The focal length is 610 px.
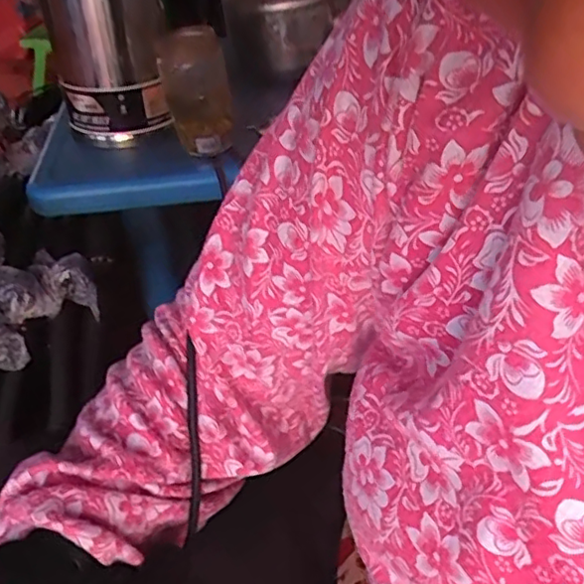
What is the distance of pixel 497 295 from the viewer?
19.6 centimetres

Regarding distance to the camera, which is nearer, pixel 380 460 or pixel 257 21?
pixel 380 460

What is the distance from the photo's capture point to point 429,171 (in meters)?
0.219

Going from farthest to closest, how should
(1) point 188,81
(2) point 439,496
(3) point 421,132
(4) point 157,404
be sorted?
(1) point 188,81
(4) point 157,404
(2) point 439,496
(3) point 421,132

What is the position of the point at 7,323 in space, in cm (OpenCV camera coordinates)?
(-30.8, 3.4, 66.5)

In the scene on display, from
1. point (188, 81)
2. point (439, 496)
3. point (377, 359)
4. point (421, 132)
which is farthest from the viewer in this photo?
point (188, 81)

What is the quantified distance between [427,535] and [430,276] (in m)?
0.102

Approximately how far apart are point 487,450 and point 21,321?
0.594 meters

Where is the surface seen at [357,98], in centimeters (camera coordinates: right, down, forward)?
(2.6, -7.7, 24.5)

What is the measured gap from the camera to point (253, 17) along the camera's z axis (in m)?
1.001

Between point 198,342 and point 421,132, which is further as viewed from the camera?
point 198,342

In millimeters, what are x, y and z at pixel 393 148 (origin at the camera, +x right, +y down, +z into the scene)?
(38, -54, 230)

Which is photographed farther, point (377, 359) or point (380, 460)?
point (377, 359)

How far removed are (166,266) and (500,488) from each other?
80.1 cm

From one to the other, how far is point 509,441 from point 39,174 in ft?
2.325

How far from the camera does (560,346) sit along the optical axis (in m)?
0.187

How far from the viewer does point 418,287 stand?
23.9 centimetres

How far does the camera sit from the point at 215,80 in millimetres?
733

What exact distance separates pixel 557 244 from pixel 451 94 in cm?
6.5

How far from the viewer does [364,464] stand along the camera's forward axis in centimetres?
27.7

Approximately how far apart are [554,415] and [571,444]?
0.42 inches

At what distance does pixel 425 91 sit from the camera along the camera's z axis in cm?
21.2

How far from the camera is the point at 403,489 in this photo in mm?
254
